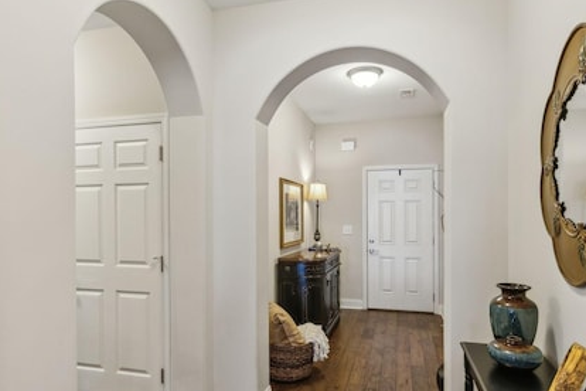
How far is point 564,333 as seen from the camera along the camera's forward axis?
56.0 inches

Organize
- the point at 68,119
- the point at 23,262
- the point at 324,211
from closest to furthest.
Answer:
the point at 23,262, the point at 68,119, the point at 324,211

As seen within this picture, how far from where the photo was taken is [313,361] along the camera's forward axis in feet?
10.7

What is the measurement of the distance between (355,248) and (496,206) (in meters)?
3.64

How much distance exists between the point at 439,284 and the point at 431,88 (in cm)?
366

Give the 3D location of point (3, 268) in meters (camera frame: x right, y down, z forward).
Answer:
(-0.92, 0.23, 1.22)

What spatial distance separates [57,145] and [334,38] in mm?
1731

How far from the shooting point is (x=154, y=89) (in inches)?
114

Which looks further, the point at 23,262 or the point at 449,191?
the point at 449,191

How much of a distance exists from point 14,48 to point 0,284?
76 centimetres

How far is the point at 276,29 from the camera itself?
2.61 m

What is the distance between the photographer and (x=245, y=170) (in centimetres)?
260

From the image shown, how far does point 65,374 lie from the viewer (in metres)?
1.42

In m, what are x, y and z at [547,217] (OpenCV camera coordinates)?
(1.02, 0.09, 1.55)

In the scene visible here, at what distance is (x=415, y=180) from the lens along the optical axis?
5524 mm

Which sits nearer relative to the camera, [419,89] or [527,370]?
[527,370]

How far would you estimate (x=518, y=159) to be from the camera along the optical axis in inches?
79.2

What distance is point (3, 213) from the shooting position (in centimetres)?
123

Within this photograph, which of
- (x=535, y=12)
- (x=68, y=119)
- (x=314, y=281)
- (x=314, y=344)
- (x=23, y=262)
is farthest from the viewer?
(x=314, y=281)

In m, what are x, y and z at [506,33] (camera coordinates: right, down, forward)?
(1.20, -0.90, 2.23)

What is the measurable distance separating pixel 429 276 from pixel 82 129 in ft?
15.1

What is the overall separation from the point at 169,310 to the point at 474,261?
2.01m

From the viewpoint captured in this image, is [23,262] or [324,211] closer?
[23,262]
